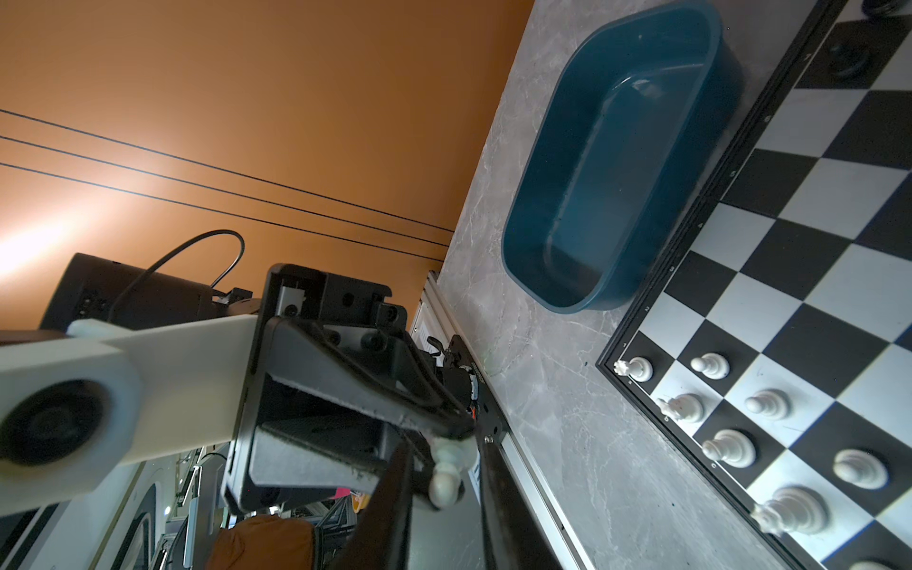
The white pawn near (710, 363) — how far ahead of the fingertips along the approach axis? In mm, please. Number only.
101

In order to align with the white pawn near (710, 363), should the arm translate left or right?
right

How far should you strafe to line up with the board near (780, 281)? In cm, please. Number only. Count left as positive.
-21

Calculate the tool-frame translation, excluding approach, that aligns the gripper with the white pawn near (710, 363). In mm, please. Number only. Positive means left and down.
(-178, 56)

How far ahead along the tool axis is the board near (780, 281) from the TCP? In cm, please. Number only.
11

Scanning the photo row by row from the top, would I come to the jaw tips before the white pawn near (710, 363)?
no

